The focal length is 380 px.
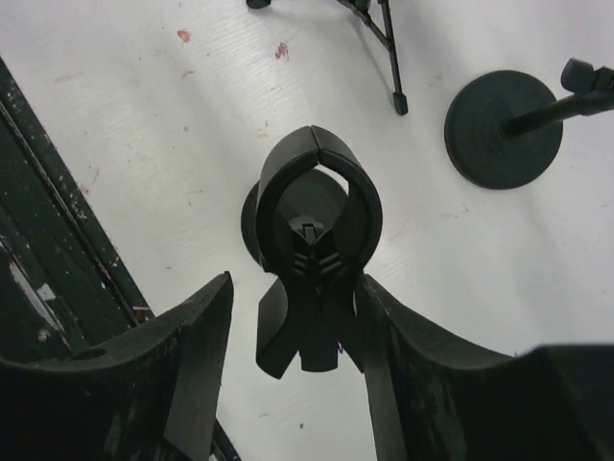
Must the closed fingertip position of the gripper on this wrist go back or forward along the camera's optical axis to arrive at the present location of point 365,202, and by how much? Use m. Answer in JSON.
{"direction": "back", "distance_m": 0.018}

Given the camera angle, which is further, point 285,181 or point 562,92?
point 562,92

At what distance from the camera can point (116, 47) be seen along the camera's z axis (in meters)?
0.349

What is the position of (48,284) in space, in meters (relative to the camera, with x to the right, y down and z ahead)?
(-0.257, 0.051, 0.366)

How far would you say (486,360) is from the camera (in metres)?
0.065

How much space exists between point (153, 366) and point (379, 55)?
366 mm

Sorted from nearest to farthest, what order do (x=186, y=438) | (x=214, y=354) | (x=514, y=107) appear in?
(x=186, y=438)
(x=214, y=354)
(x=514, y=107)

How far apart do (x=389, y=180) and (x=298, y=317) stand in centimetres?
25.8

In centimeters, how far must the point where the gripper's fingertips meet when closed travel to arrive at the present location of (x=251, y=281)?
23.6

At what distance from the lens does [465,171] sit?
1.217 ft

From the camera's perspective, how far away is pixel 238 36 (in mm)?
355

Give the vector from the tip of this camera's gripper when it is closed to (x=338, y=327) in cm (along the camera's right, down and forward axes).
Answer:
(1.7, 1.9, 0.2)

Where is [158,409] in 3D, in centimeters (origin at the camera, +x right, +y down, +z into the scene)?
(-3.1, 3.6, 7.7)

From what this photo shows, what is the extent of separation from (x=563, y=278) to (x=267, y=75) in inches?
14.60

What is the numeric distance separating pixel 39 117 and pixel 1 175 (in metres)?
0.067

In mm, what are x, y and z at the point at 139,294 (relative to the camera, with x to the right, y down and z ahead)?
(-170, 62, 375)

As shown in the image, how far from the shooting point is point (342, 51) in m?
0.362

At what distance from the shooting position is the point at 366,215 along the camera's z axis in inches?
5.31

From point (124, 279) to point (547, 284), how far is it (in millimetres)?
438

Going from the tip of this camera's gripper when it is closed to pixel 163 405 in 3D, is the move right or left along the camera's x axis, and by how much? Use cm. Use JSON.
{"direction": "left", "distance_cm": 2.5}

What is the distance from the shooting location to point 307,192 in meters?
0.363

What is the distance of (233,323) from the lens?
38.0cm

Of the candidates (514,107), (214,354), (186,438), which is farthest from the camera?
(514,107)

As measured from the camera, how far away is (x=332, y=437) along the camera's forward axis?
1.304 feet

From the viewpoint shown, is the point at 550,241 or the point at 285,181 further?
the point at 550,241

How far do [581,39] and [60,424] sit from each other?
498mm

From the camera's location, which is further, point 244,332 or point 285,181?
point 244,332
